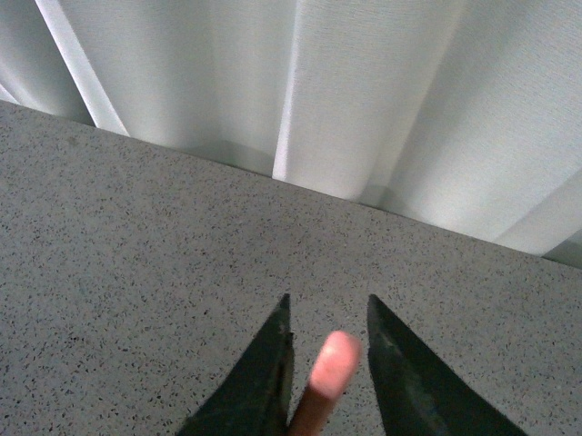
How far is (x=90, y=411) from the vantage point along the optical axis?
0.245 meters

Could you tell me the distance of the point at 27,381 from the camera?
0.252 meters

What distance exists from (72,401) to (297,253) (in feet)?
0.650

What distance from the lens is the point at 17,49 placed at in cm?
33.5

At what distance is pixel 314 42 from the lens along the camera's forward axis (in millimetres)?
224

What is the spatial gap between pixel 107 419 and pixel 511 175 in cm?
33.8

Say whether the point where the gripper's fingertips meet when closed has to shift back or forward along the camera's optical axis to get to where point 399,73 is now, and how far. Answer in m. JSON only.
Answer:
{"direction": "forward", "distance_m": 0.141}

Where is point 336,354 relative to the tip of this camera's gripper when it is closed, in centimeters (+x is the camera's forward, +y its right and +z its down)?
(-1.8, 0.2, 0.7)

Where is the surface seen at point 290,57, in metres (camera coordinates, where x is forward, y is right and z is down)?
(0.246, -0.001, -0.113)

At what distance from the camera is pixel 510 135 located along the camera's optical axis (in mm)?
250

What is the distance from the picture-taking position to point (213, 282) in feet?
0.989

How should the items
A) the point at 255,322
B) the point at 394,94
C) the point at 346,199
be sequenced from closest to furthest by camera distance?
1. the point at 394,94
2. the point at 255,322
3. the point at 346,199

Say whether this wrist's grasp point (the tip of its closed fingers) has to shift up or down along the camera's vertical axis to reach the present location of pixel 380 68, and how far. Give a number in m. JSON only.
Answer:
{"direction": "up", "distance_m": 0.124}

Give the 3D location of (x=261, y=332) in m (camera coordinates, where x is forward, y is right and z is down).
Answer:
(0.081, -0.007, 0.025)

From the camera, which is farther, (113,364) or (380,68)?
(113,364)

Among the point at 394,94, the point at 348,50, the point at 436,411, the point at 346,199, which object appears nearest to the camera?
the point at 436,411

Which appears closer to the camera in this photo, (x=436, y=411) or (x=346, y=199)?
(x=436, y=411)

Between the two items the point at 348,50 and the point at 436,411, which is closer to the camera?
the point at 436,411

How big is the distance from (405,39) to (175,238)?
0.236 meters

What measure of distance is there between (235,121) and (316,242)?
150mm

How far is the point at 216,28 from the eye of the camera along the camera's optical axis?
11.41 inches

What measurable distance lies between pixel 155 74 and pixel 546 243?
38.3cm

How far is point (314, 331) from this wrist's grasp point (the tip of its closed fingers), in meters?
0.196

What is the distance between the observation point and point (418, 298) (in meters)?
0.307

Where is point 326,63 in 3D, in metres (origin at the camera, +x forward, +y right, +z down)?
(0.235, 0.023, -0.104)

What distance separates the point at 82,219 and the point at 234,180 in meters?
0.143

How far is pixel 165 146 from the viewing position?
38.5 cm
